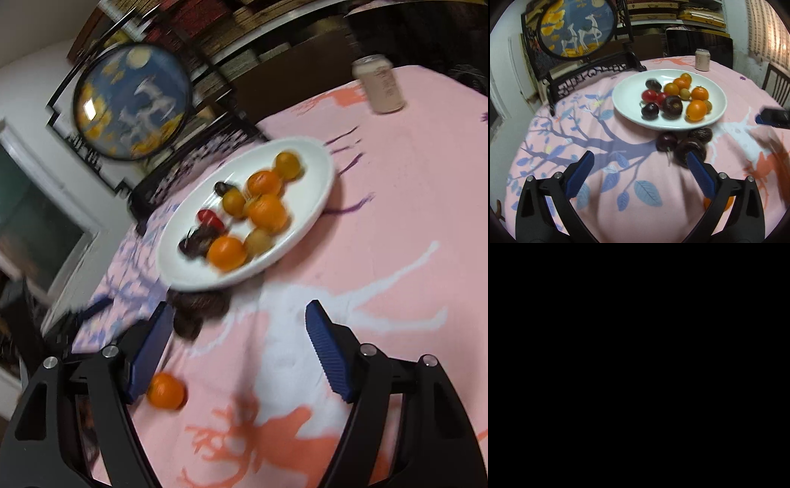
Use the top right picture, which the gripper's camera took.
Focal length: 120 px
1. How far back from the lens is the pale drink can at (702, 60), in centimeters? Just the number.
36.6
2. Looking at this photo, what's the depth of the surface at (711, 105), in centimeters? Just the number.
19.3
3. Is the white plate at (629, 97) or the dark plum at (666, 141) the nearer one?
dark plum
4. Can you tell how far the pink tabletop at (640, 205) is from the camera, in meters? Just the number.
0.109
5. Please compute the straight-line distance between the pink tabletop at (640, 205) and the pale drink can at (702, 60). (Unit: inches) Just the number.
19.4
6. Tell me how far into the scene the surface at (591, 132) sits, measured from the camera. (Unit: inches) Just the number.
8.4
